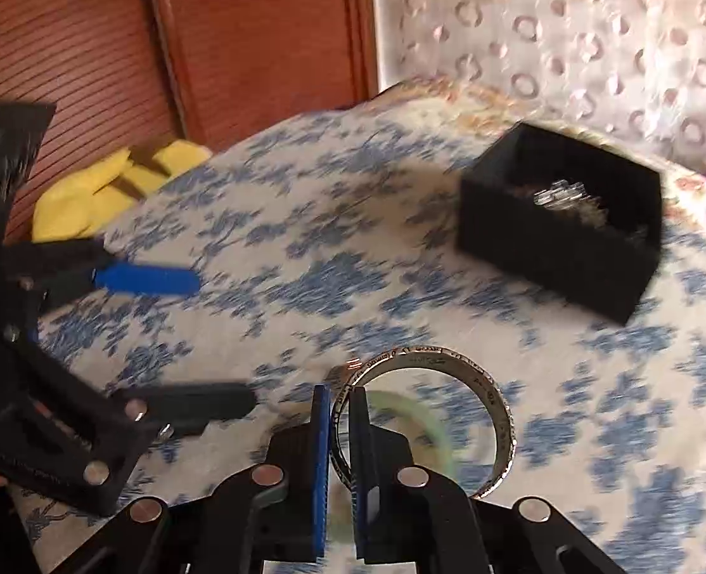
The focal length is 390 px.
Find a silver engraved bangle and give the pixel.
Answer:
(493, 413)

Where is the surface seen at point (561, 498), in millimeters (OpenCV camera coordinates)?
(92, 91, 135)

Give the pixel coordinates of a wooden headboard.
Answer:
(24, 34)

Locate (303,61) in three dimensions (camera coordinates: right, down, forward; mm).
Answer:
(-147, -697, 1058)

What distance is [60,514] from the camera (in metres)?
0.133

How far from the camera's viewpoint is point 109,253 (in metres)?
0.183

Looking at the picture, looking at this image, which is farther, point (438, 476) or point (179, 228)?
point (179, 228)

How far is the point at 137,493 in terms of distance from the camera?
0.148m

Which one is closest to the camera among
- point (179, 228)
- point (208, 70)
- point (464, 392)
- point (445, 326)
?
point (464, 392)

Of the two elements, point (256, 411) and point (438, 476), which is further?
point (256, 411)

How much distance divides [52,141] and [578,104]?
2.154 metres

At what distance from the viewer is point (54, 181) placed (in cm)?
64.2

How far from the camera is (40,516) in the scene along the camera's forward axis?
130 millimetres

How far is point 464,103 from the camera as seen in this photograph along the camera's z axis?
1211 millimetres

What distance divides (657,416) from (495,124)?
117.7 centimetres

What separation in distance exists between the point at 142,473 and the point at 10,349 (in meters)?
0.092

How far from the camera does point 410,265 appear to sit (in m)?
0.248

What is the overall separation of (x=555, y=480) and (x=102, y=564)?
6.67 inches

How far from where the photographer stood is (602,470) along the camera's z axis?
0.457 ft
